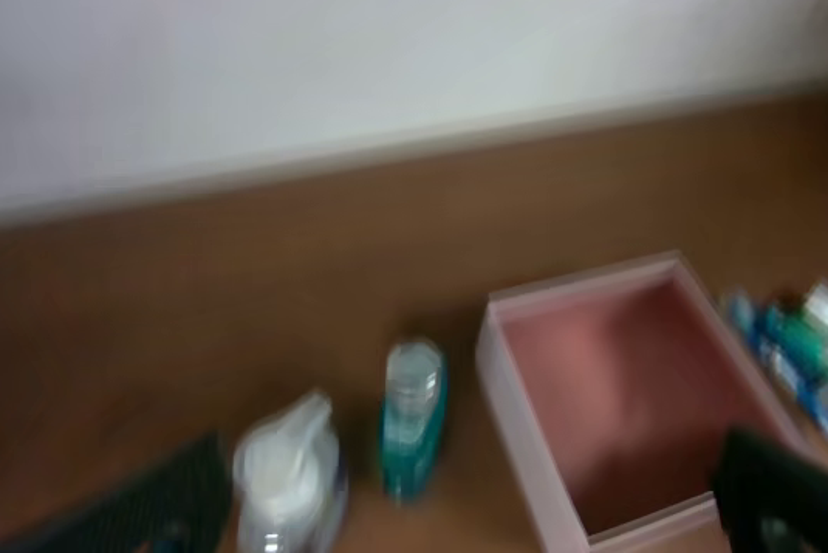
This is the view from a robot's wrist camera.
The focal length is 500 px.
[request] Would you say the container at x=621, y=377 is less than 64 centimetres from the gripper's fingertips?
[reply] yes
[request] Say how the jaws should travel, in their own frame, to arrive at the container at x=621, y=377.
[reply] 14.1 centimetres right / 23.4 centimetres down / 32.6 centimetres forward
